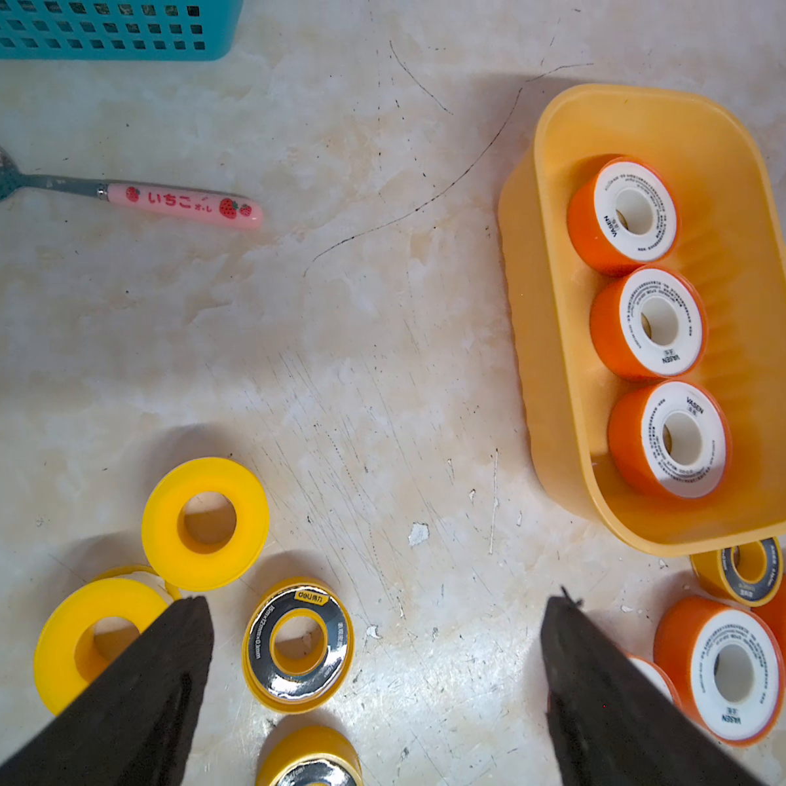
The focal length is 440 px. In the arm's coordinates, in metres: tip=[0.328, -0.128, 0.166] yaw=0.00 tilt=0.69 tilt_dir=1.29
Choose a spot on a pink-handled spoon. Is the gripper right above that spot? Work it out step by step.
Pink-handled spoon: at (74, 185)
Spot straight below the gripper: (304, 532)
Offset right in the picture ≈ -0.127 m
Offset up in the picture ≈ 0.172 m
Picture right, in the arm's axes = (cos(yaw), sin(yaw)) = (cos(0.00), sin(0.00)) = (1.000, 0.000)
Picture up, in the arm's axes = (-sin(yaw), cos(yaw)) = (0.000, 1.000)
Move = offset right × picture right + offset up × picture up = -0.127 × (1.000, 0.000) + 0.172 × (0.000, 1.000) = (-0.127, 0.172) m
Target = tip + move = (0.328, -0.128) + (-0.127, 0.172) = (0.201, 0.044) m
Distance to move = √((-0.127)² + 0.172²) = 0.214 m
Lined up (within 0.02 m)? 0.214 ≥ 0.02, so no
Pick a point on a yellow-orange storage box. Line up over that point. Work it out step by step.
Yellow-orange storage box: at (536, 355)
Spot straight below the gripper: (304, 532)
Offset right in the picture ≈ 0.127 m
Offset up in the picture ≈ 0.091 m
Picture right, in the arm's axes = (cos(yaw), sin(yaw)) = (cos(0.00), sin(0.00)) = (1.000, 0.000)
Picture up, in the arm's axes = (-sin(yaw), cos(yaw)) = (0.000, 1.000)
Move = offset right × picture right + offset up × picture up = 0.127 × (1.000, 0.000) + 0.091 × (0.000, 1.000) = (0.127, 0.091) m
Target = tip + move = (0.328, -0.128) + (0.127, 0.091) = (0.455, -0.037) m
Distance to move = √(0.127² + 0.091²) = 0.156 m
Lined up before moving (within 0.02 m)? 0.156 ≥ 0.02, so no
